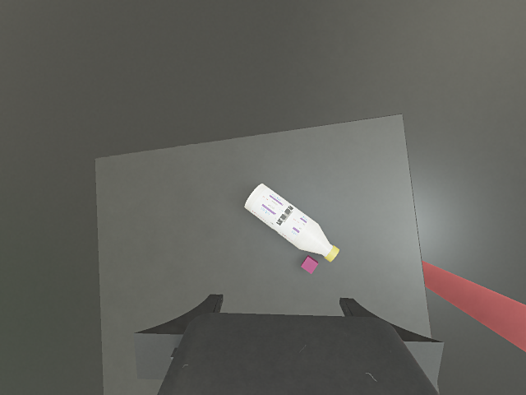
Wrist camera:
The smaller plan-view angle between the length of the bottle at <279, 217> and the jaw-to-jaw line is 35°.
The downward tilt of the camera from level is 79°.
